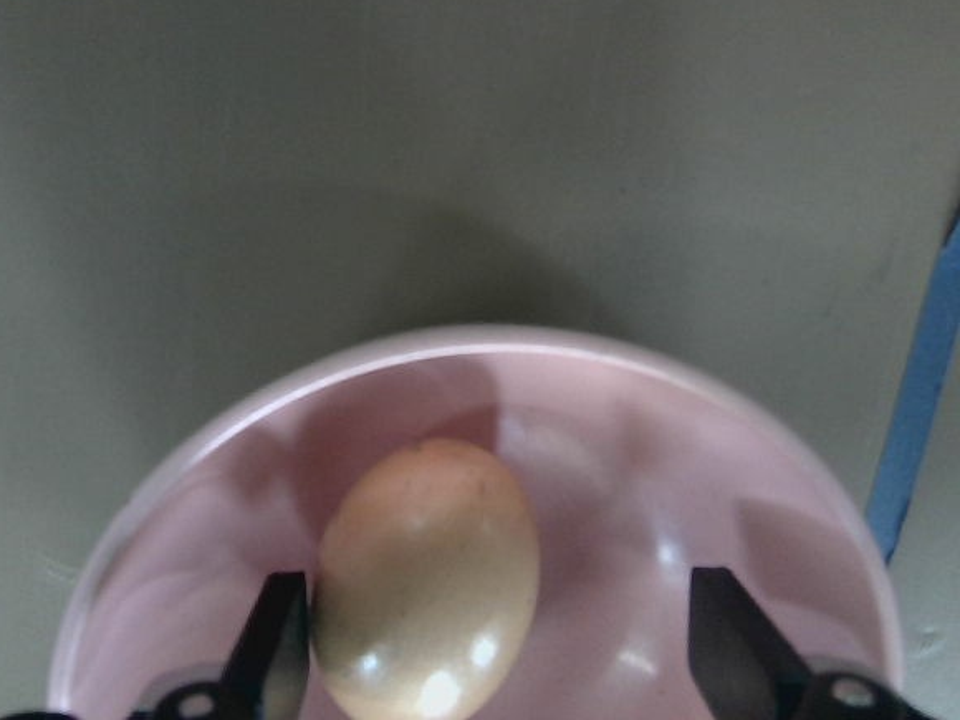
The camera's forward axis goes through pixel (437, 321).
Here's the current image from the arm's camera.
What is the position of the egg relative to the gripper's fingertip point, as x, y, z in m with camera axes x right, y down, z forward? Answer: (-0.014, -0.011, -0.027)
